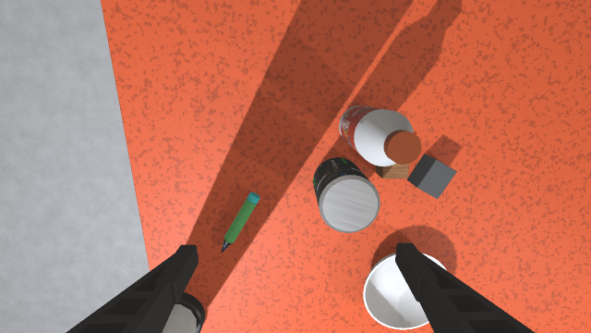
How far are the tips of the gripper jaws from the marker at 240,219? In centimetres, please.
37.2 centimetres
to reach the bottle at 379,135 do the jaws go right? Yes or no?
yes
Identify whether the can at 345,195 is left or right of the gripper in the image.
right
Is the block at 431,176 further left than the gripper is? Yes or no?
no
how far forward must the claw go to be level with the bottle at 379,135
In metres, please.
0.199 metres
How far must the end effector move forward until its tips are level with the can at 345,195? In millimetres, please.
243 millimetres
